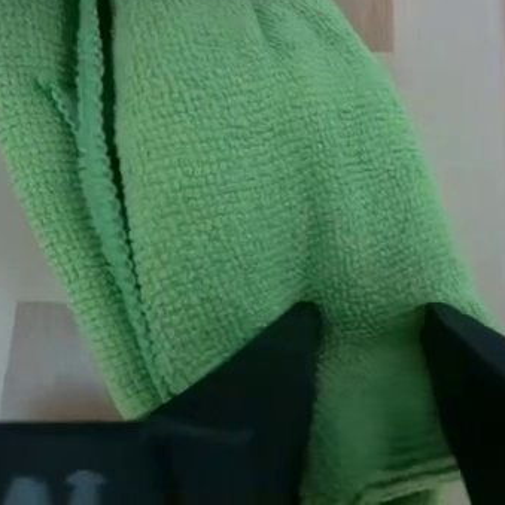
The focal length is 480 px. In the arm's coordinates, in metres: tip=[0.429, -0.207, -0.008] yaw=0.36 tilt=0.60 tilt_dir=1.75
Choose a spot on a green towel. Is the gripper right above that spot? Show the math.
Green towel: at (222, 182)
Spot straight below the gripper: (365, 326)
Error right in the image ≈ -0.032 m
Error up in the image ≈ 0.029 m
Image right, in the arm's axes = (cos(yaw), sin(yaw)) = (cos(0.36), sin(0.36)) = (0.936, 0.352)
Image up, in the arm's axes = (-sin(yaw), cos(yaw)) = (-0.352, 0.936)
Move = error right * image right + error up * image up = -0.032 * (0.936, 0.352) + 0.029 * (-0.352, 0.936) = (-0.040, 0.016) m
Goal = tip + move = (0.429, -0.207) + (-0.040, 0.016) = (0.389, -0.191) m
Distance to move = sqrt((-0.040)^2 + 0.016^2) = 0.043 m
Lined up (within 0.02 m)? 0.043 >= 0.02, so no
